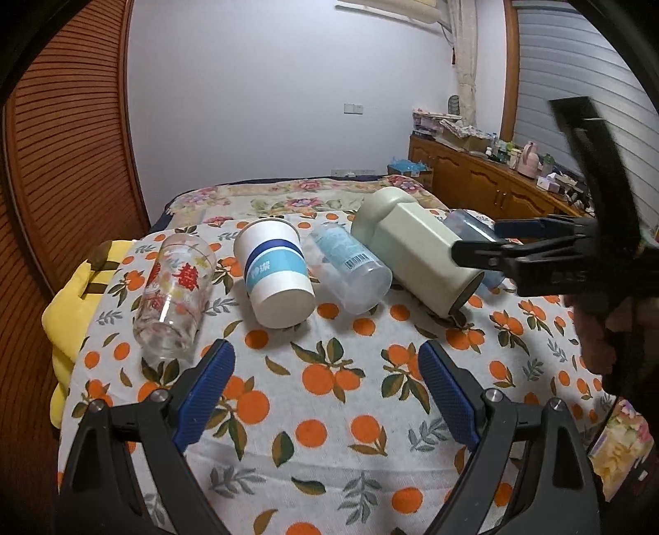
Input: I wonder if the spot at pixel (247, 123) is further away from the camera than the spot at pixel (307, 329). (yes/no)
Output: yes
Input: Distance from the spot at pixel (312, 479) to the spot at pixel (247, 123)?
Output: 218.4 cm
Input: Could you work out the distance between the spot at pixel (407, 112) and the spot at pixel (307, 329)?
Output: 246.0 cm
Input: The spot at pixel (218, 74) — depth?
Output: 138.0 cm
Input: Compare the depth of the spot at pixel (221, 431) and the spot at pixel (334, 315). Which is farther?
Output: the spot at pixel (334, 315)
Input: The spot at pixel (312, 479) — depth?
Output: 12.0 cm
